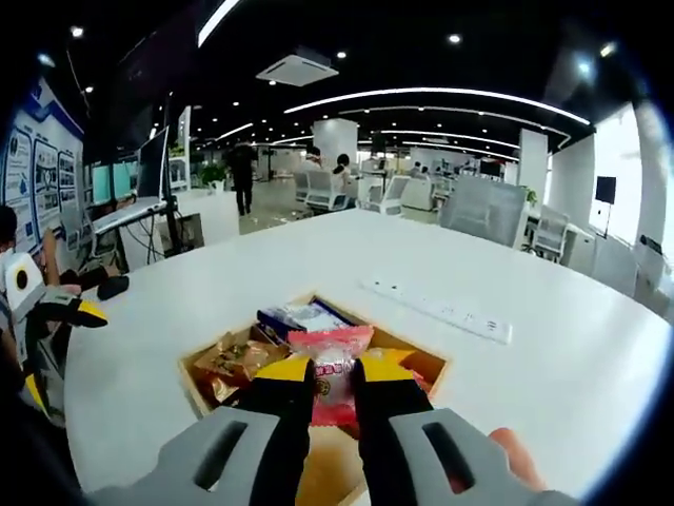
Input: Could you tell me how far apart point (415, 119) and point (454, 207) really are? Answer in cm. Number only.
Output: 513.2
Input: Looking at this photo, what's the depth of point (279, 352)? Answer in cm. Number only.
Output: 19.0
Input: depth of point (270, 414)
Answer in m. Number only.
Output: 0.056
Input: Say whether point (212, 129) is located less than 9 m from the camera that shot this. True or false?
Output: true
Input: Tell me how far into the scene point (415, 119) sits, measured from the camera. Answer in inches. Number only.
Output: 185.2
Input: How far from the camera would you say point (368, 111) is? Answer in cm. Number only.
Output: 469.5
